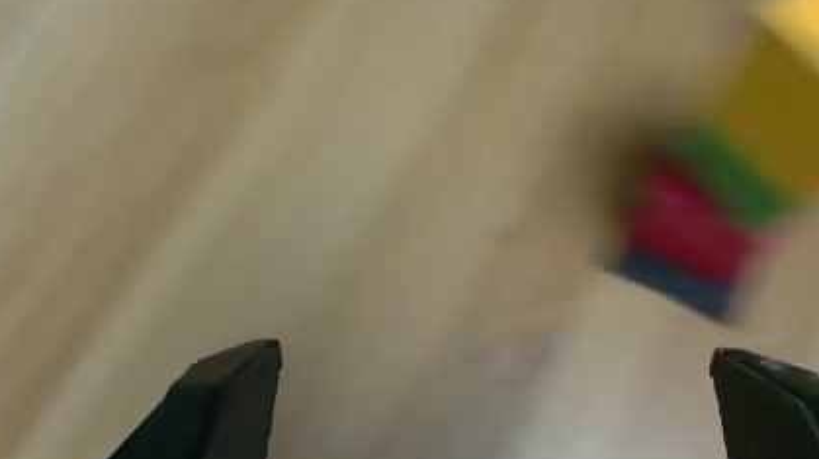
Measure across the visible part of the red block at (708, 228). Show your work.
Actual size: about 3.8 cm
Opposite edges: (640, 197), (754, 250)
Size in the image = sqrt((754 - 640)^2 + (250 - 197)^2) = 126 px
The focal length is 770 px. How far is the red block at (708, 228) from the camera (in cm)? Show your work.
Depth = focal length * actual size / size in the image = 770 * 3.8 / 126 = 23.2 cm
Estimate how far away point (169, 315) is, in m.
0.249
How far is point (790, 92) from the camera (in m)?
0.162
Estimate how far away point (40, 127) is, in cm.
26.3
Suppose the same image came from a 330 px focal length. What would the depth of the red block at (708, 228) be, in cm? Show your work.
Depth = focal length * actual size / size in the image = 330 * 3.8 / 126 = 10.0 cm
